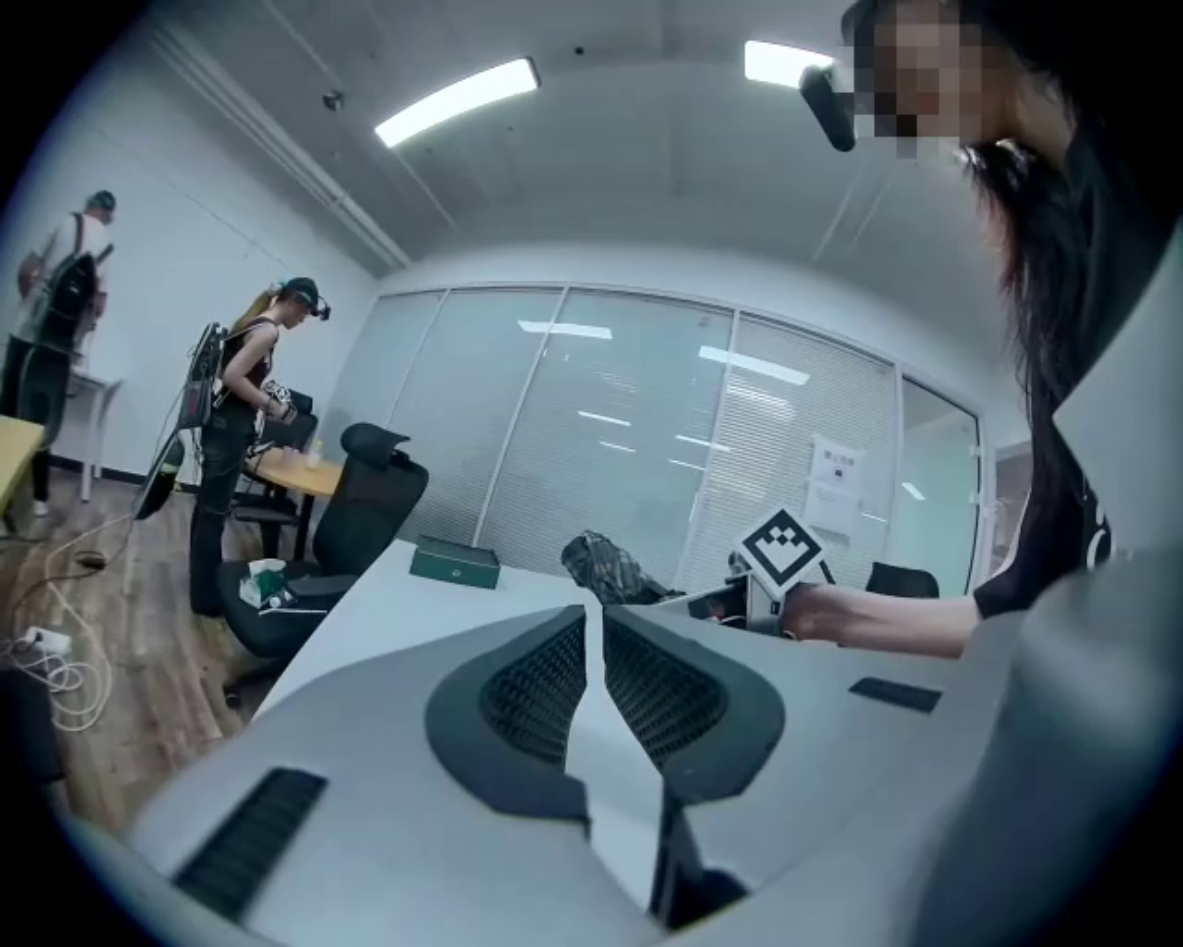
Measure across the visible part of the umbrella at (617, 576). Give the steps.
True span ≈ 5.9 cm
Opposite edges: (599, 600), (632, 558)
Apparent span = √((632 − 599)² + (600 − 558)²) = 53 px
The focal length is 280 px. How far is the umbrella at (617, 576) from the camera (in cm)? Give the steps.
Depth = focal length × true span ÷ apparent span = 280 × 5.9 ÷ 53 = 31.2 cm
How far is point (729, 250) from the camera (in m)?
1.476
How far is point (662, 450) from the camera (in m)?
1.360
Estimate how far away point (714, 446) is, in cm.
130.9
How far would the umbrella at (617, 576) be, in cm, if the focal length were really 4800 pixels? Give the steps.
Depth = focal length × true span ÷ apparent span = 4800 × 5.9 ÷ 53 = 534.3 cm
